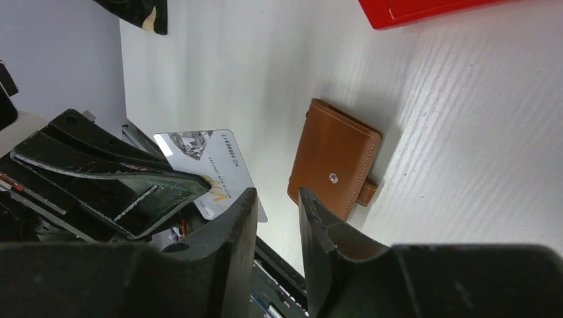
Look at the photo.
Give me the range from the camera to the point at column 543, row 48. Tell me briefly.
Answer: Maybe 15.3 cm.
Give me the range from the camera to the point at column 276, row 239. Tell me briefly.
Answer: Maybe 35.6 cm.
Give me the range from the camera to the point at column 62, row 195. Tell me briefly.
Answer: Maybe 19.6 cm.
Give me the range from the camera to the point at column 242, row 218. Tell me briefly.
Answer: Maybe 10.0 cm.
